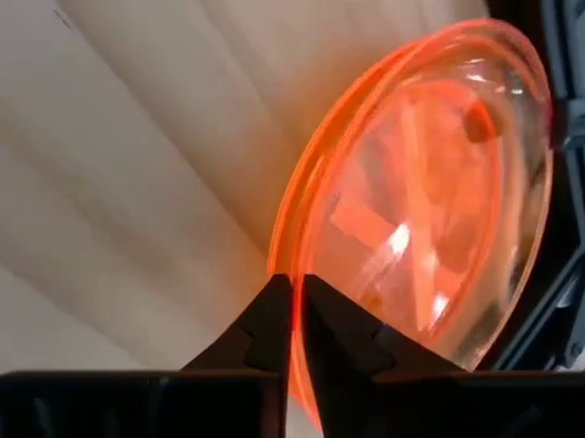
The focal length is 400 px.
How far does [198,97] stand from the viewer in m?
0.12

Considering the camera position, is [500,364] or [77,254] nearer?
[77,254]

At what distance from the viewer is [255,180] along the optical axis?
139 mm

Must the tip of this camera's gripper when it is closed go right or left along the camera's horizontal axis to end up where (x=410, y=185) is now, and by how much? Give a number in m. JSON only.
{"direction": "right", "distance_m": 0.048}

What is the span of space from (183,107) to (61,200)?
0.146 ft

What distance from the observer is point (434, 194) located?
180 mm

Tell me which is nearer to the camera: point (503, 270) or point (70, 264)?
point (70, 264)

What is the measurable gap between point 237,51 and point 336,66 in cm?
4.1

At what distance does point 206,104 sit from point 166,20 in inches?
1.02

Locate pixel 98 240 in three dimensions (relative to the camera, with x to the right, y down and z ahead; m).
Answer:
(-0.058, 0.006, 0.113)

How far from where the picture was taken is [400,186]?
16.8 cm

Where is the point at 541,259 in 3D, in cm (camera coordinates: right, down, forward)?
(14.7, 2.4, 24.2)

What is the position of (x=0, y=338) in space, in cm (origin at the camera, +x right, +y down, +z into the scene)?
(-8.3, 3.4, 10.4)

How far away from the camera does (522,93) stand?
7.16 inches

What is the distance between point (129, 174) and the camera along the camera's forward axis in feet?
0.38

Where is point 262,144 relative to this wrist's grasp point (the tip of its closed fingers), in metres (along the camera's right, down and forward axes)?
(-0.013, -0.045, 0.027)

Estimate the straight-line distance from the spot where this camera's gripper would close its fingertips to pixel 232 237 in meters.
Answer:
0.04

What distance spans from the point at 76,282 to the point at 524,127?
0.658ft

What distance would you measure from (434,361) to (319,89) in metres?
0.11

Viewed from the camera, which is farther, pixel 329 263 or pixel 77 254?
pixel 329 263

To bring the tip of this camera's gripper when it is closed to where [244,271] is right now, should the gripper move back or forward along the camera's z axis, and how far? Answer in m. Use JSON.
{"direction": "forward", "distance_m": 0.032}

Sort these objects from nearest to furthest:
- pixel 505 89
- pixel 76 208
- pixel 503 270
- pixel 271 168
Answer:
pixel 76 208 < pixel 271 168 < pixel 505 89 < pixel 503 270

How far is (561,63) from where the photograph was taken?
0.18 m

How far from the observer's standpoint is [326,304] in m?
0.09

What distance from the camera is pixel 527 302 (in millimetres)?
236

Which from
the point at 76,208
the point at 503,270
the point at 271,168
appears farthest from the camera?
the point at 503,270

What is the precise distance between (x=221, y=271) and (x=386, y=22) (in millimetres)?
115
